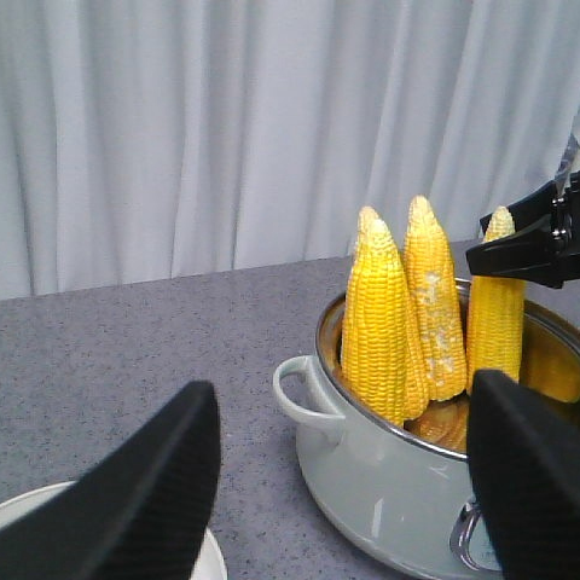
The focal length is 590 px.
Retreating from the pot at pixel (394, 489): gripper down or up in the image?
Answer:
Up
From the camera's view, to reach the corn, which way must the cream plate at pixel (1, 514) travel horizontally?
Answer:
Right
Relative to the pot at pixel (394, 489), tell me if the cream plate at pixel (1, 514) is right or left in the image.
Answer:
Left
